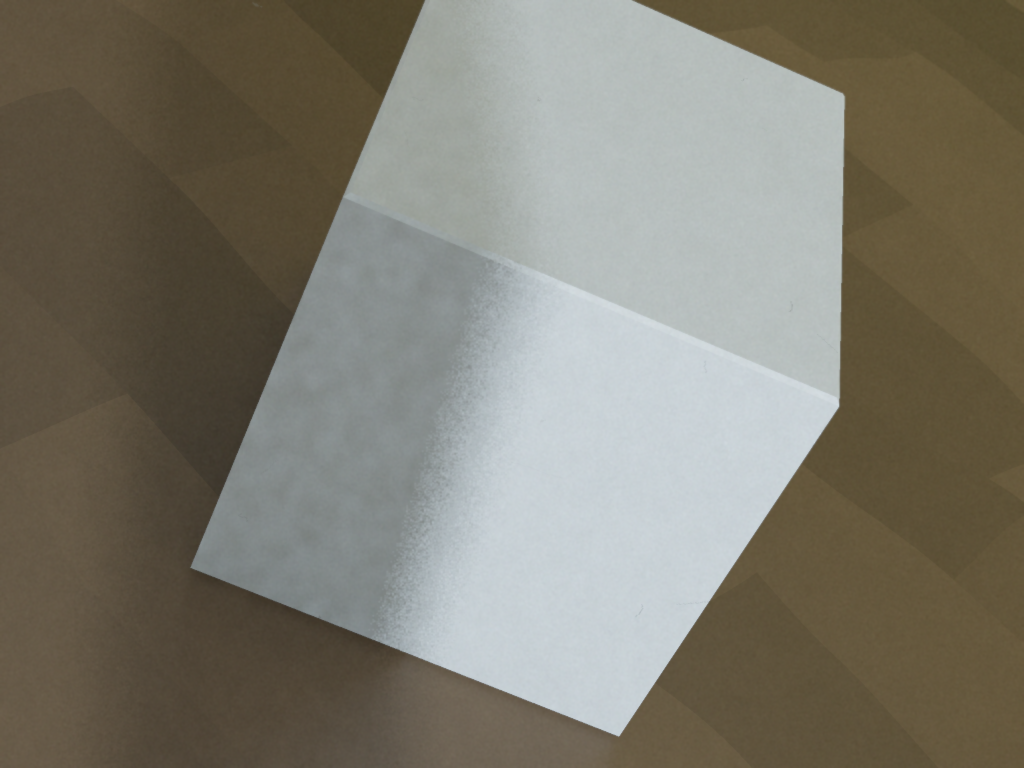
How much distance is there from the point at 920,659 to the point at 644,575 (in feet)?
0.331

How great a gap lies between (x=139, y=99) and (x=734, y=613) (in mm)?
181

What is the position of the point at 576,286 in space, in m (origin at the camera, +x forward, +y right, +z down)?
(0.298, 0.010, -0.015)

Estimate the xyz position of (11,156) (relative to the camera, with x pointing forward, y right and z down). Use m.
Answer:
(0.413, -0.107, -0.049)

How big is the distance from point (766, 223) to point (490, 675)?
95mm

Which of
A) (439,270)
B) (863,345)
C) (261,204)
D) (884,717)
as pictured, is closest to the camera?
(439,270)

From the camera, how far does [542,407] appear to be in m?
0.312

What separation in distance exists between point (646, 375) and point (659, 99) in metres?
0.070

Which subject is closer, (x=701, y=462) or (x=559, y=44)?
(x=701, y=462)

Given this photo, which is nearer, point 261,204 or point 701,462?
point 701,462

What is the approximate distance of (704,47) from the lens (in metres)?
0.376

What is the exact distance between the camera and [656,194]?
1.075 ft

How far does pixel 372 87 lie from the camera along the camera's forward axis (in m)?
0.489

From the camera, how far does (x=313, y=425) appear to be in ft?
1.053

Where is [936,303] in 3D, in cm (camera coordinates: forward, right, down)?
(51.7, 11.4, -2.2)

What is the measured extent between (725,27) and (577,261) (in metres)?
0.307

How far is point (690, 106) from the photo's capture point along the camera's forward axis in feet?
1.166

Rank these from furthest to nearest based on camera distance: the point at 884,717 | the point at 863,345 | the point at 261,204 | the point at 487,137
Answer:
the point at 863,345 > the point at 261,204 > the point at 884,717 > the point at 487,137

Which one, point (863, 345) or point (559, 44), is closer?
point (559, 44)

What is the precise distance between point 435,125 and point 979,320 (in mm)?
246

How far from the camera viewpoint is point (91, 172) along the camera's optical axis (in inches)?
16.51

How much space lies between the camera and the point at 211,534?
1.113ft

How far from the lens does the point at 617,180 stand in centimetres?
32.6
